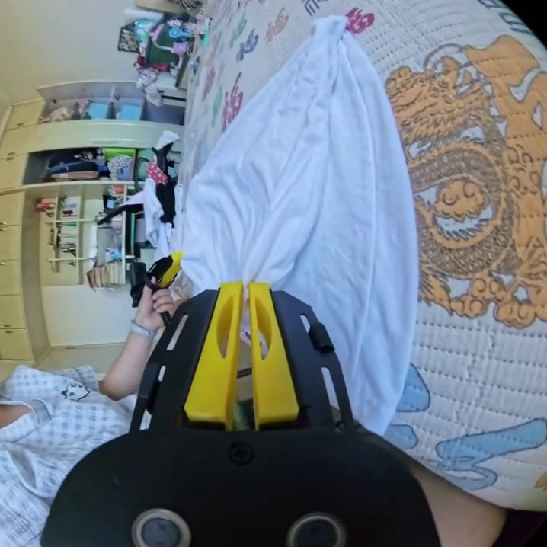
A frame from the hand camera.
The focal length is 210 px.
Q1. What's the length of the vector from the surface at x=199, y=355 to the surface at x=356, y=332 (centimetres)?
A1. 11.7

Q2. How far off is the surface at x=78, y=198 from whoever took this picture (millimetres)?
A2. 2028

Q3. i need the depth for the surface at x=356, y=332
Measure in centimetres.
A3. 14.9

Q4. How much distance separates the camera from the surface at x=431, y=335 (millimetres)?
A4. 106

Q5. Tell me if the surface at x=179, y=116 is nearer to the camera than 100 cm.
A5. no

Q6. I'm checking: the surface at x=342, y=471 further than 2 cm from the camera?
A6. yes

